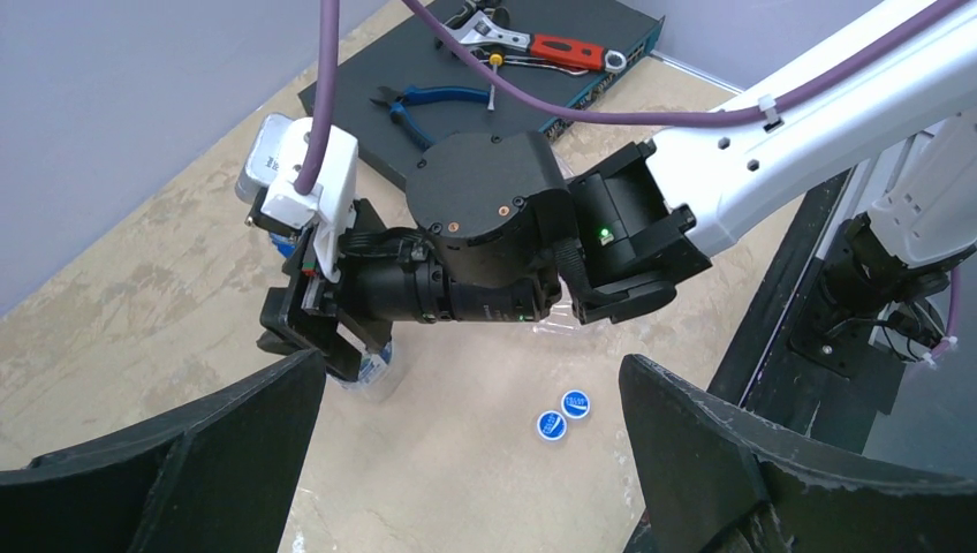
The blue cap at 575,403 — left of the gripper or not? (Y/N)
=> N
